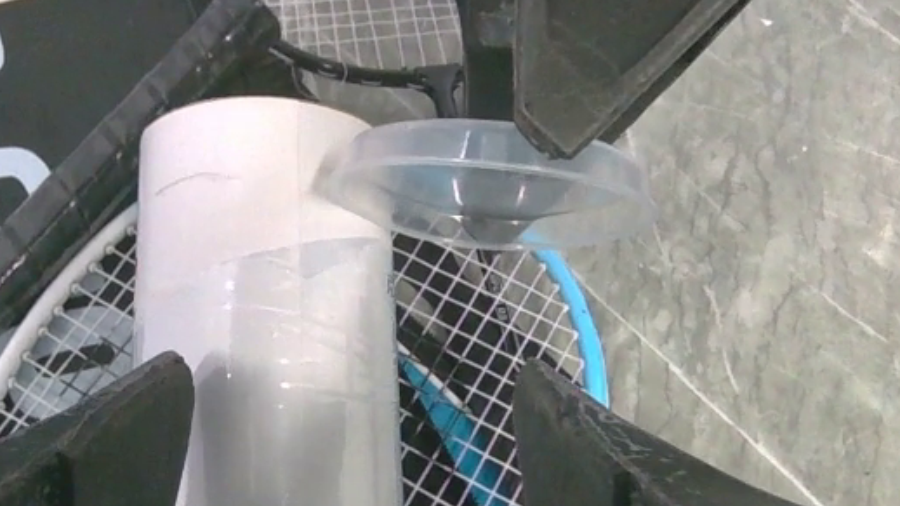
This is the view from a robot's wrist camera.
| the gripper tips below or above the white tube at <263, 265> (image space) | below |
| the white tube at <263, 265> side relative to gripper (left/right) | left |
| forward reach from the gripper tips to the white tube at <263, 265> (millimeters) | 25 |
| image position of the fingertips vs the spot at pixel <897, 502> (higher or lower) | higher |
